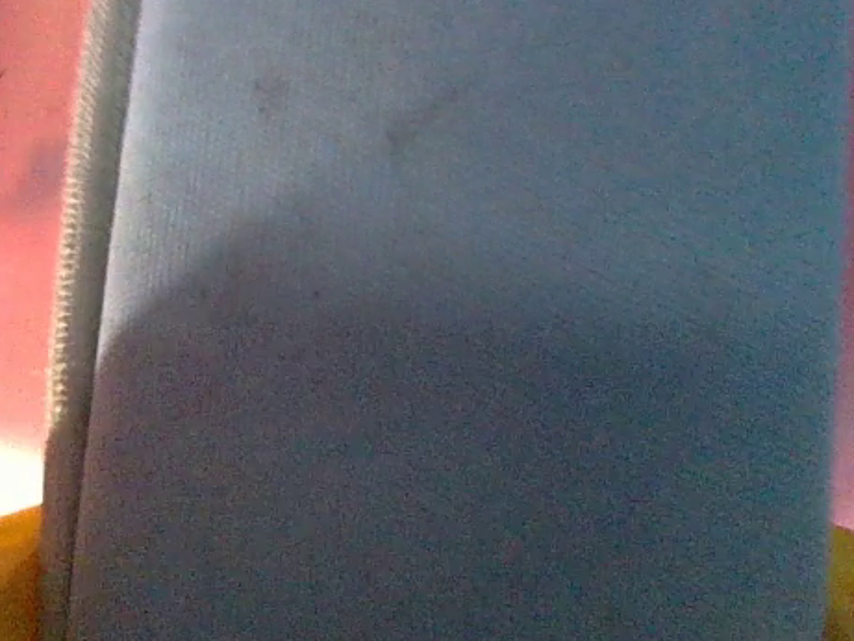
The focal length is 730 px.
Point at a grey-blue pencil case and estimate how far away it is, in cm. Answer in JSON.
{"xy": [467, 275], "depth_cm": 6.8}
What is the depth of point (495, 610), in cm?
6.6
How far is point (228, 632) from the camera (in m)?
0.07
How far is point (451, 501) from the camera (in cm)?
6.7
